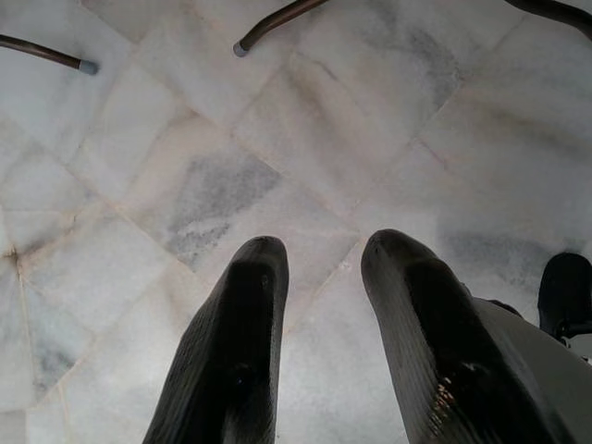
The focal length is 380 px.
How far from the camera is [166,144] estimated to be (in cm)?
71.9

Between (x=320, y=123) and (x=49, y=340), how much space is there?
67.7cm

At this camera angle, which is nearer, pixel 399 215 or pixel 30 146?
pixel 399 215

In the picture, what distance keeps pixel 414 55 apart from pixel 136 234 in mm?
604

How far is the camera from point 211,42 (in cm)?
71.4

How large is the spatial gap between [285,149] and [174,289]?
0.330 metres

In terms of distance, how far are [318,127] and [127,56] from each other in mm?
424

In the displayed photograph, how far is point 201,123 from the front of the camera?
2.322 ft

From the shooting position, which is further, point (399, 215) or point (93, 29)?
point (93, 29)

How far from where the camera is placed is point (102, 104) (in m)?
0.758

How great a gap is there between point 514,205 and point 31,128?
951 millimetres

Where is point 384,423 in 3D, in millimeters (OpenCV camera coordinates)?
(141, 332, 621)

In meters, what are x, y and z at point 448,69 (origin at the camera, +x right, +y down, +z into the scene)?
(0.253, -0.259, 0.634)

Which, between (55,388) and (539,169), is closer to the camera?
(539,169)

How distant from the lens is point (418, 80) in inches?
25.27

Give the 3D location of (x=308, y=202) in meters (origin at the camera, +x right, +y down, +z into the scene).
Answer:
(0.017, -0.036, 0.664)

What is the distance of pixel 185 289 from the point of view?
69.7 cm

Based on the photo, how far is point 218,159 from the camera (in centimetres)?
69.8

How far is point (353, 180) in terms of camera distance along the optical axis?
65.2 centimetres

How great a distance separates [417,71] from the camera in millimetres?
643

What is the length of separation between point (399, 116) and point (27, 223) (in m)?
0.765
